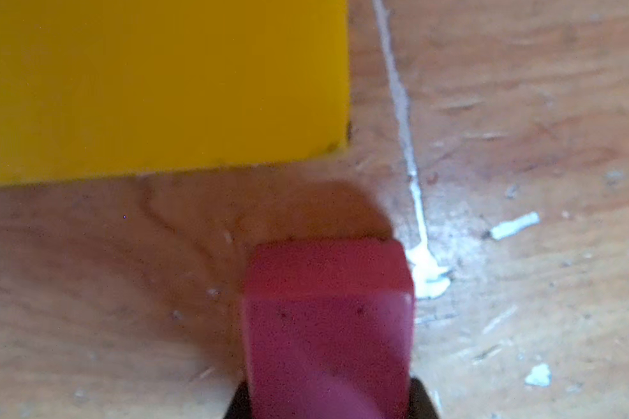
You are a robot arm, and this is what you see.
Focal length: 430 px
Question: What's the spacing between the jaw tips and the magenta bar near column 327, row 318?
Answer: 1.5 in

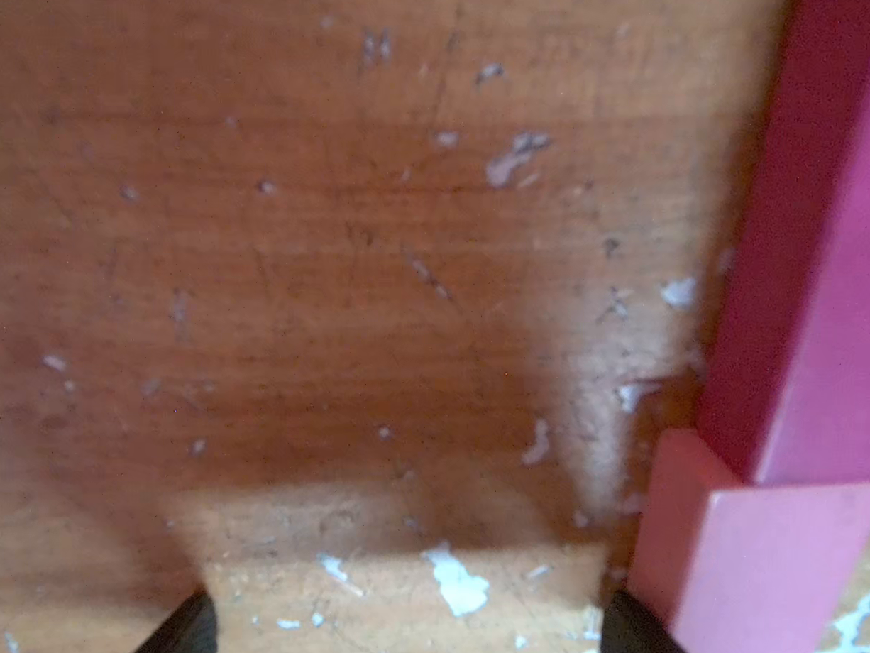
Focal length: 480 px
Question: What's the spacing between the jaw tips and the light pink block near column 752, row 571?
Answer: 2.4 in

